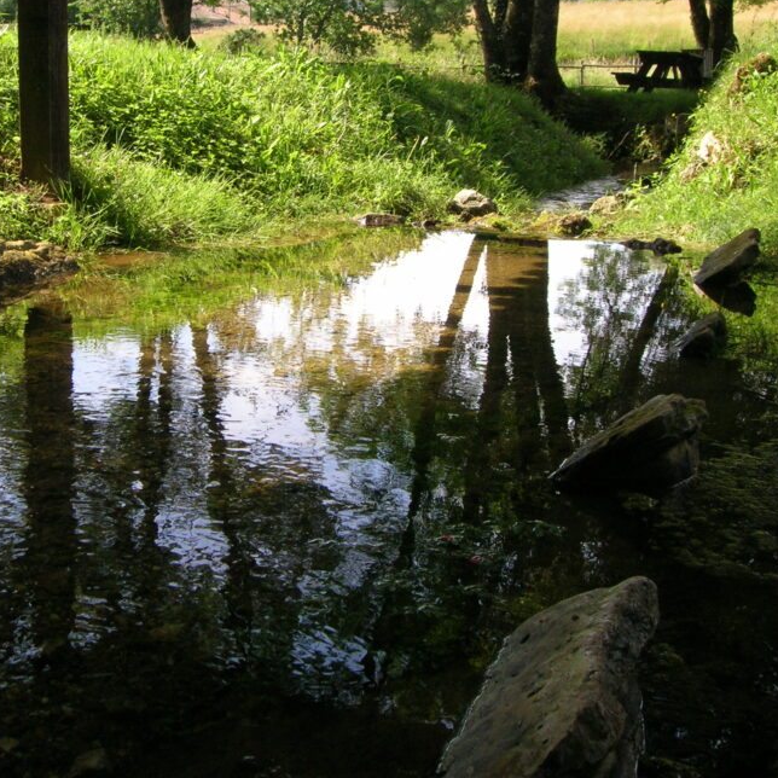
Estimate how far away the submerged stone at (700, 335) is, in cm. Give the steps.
Edges: (679, 357), (722, 314)
Real size ~ 32.7 cm
Size in the image = sqrt((722 - 679)**2 + (357 - 314)**2) = 61 px
Focal length ~ 1000 px
Distance from the camera = focal length * real size / size in the image = 1000 * 32.7 / 61 = 536.1 cm
